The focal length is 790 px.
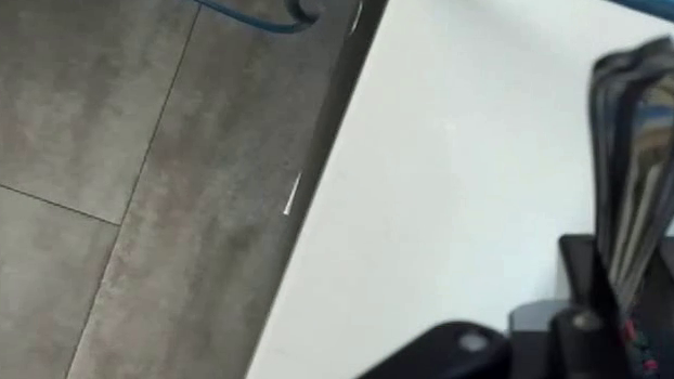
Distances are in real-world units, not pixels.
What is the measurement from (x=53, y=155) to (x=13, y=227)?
0.11 m

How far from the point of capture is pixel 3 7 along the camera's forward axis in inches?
44.83

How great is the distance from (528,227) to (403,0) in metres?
0.09

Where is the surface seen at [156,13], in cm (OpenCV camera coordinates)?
(-23.6, -23.6, 113.8)

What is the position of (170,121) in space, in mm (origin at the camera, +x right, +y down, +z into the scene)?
(-222, -92, 1153)

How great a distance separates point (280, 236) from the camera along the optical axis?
1.17m

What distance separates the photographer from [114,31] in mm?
1141

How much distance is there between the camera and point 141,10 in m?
1.14

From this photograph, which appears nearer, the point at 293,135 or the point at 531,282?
the point at 531,282

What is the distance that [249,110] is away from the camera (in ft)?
3.78

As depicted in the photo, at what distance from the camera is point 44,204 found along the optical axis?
3.830ft

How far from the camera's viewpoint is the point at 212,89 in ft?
3.77

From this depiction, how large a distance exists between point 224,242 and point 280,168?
131mm

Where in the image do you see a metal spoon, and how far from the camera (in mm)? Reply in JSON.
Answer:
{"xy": [664, 109], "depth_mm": 136}

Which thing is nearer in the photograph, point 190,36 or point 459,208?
point 459,208

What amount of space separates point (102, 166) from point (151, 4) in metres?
0.23

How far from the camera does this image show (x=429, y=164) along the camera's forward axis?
0.29 metres

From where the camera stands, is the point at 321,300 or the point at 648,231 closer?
the point at 648,231
